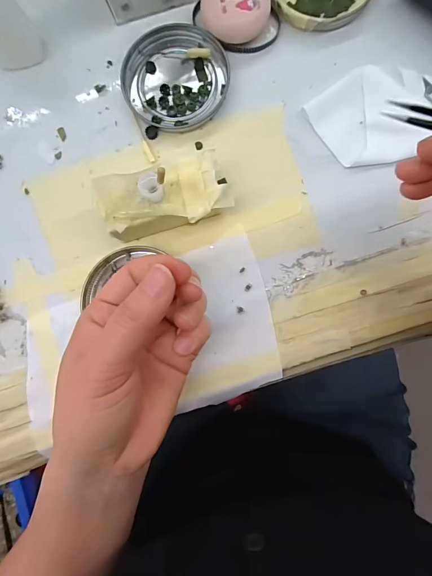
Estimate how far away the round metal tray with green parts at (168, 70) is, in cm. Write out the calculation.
Edges: (120, 77), (230, 77)
Actual size ≈ 8.3 cm
Size in the image = 230 - 120 = 110 px
Focal length ≈ 330 px
Depth = focal length * actual size / size in the image = 330 * 8.3 / 110 = 24.9 cm
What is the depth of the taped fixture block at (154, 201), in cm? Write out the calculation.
Edges: (100, 214), (226, 179)
Actual size ≈ 8.9 cm
Size in the image = sqrt((226 - 100)^2 + (214 - 179)^2) = 131 px
Depth = focal length * actual size / size in the image = 330 * 8.9 / 131 = 22.4 cm
